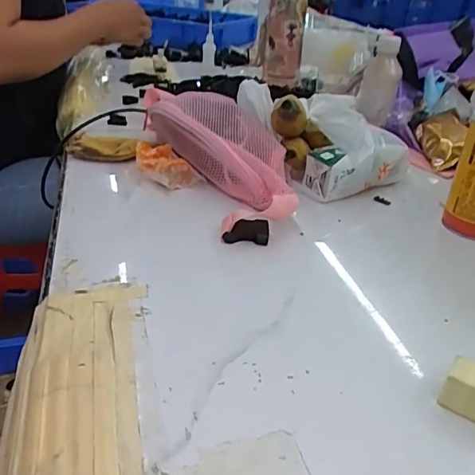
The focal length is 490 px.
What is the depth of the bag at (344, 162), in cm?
58.9
